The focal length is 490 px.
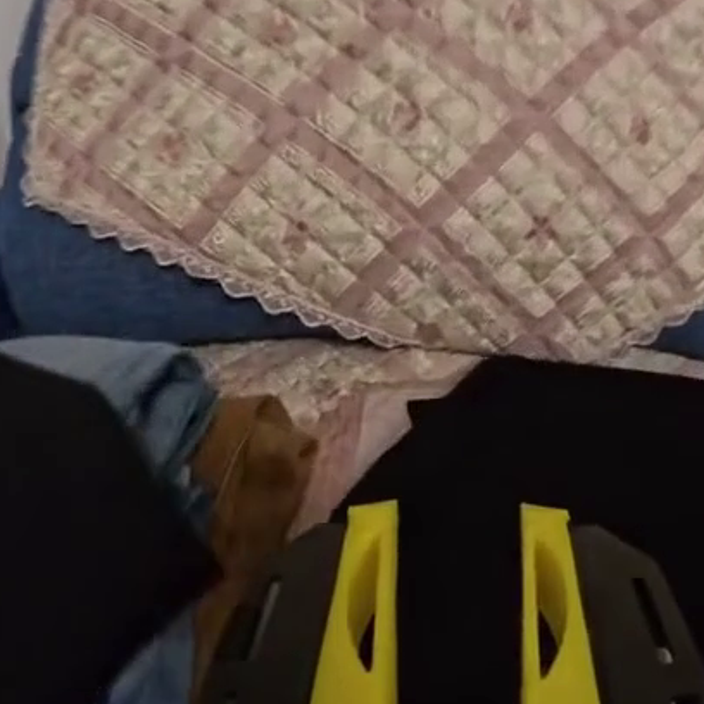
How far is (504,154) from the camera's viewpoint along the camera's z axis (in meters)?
0.594

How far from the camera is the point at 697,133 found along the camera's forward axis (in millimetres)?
558

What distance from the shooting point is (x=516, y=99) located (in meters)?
0.583

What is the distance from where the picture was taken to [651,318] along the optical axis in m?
0.621

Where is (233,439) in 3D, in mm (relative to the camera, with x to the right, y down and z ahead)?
(-138, 94, 557)

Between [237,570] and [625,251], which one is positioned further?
[625,251]

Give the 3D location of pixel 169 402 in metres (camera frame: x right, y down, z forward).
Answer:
(-0.170, 0.039, 0.446)

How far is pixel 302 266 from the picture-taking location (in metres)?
0.656

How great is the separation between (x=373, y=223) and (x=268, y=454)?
31.4cm

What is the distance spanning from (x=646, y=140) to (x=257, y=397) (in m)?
0.607

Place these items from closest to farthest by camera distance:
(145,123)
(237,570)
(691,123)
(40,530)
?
(40,530), (237,570), (691,123), (145,123)

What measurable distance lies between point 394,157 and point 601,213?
274mm

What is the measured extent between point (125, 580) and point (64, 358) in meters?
0.256

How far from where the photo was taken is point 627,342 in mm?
645

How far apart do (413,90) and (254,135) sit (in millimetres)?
207

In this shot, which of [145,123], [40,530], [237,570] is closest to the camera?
[40,530]

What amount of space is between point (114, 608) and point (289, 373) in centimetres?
50.1

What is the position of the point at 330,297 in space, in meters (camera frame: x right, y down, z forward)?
(-0.030, -0.074, 0.672)

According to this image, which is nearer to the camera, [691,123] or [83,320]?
[691,123]

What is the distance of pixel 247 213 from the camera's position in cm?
64.8

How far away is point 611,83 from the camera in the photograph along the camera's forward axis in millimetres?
563

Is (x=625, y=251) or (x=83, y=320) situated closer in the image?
(x=625, y=251)

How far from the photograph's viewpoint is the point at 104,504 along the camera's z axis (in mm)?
289
